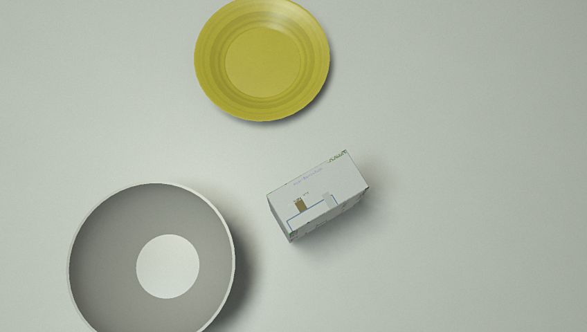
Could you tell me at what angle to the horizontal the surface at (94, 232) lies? 65 deg.
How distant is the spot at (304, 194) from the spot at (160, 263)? 20.6 cm.
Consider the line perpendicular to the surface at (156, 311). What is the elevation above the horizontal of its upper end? 42 deg.
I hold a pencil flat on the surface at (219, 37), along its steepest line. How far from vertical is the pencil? 62 deg.
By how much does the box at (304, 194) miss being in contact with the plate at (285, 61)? 8.4 cm.
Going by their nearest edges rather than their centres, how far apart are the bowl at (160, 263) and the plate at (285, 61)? 11.5 cm.
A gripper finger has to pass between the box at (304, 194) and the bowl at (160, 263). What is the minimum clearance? 4.9 cm.
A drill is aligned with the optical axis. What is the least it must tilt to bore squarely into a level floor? 13 deg.
